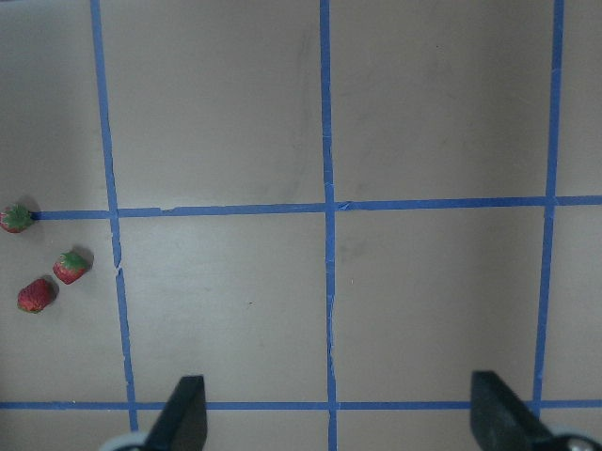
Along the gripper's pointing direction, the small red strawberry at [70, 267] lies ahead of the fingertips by 31.4 centimetres.
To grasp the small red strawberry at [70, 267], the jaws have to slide left.
